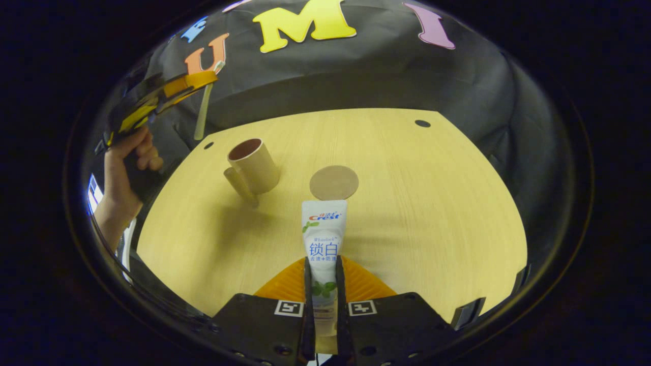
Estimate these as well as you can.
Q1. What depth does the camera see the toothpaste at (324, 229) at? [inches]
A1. 5.9in, roughly.

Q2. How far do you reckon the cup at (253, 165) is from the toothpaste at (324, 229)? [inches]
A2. Estimated: 8.1in.

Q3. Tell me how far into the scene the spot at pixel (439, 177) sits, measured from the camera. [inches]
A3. 11.3in.

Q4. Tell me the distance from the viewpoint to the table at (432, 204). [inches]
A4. The depth is 9.9in.

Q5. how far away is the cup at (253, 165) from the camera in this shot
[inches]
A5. 11.0in.

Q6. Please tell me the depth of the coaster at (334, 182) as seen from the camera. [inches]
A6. Roughly 12.6in.

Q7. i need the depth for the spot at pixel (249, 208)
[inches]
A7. It's about 12.1in away.

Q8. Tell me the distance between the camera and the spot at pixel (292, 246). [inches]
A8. About 9.6in from the camera.

